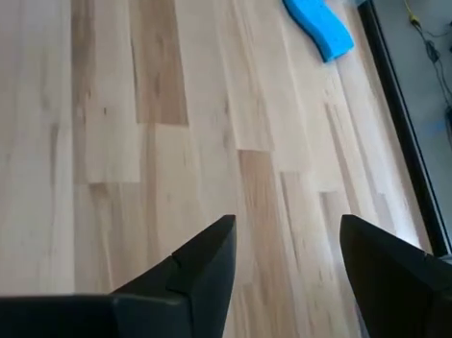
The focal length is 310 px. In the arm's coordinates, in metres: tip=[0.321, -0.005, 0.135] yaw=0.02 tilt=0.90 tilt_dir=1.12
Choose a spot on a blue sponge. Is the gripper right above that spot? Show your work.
Blue sponge: at (312, 14)
Spot straight below the gripper: (177, 269)
Error right in the picture ≈ 0.129 m
Error up in the picture ≈ 0.321 m
Picture right, in the arm's axes = (cos(yaw), sin(yaw)) = (cos(0.02), sin(0.02)) = (1.000, 0.020)
Picture up, in the arm's axes = (-sin(yaw), cos(yaw)) = (-0.020, 1.000)
Move = error right * picture right + error up * picture up = 0.129 * (1.000, 0.020) + 0.321 * (-0.020, 1.000) = (0.123, 0.324) m
Target = tip + move = (0.321, -0.005) + (0.123, 0.324) = (0.444, 0.319) m
Distance to move = sqrt(0.123^2 + 0.324^2) = 0.347 m
Lined up (within 0.02 m)? 0.347 >= 0.02, so no
